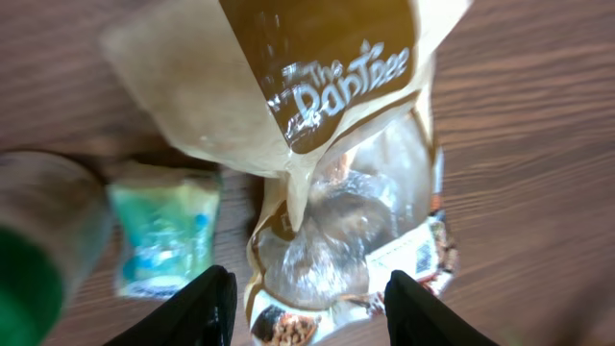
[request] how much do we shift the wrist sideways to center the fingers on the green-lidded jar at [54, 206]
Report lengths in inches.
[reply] Approximately 4.2 inches left.
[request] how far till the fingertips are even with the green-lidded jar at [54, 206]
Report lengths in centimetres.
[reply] Around 3.9 centimetres to go.
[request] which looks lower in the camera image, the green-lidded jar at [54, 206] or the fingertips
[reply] In the camera image, the fingertips appear lower than the green-lidded jar at [54, 206].
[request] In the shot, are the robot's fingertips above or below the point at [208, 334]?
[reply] In the shot, the robot's fingertips are above the point at [208, 334].
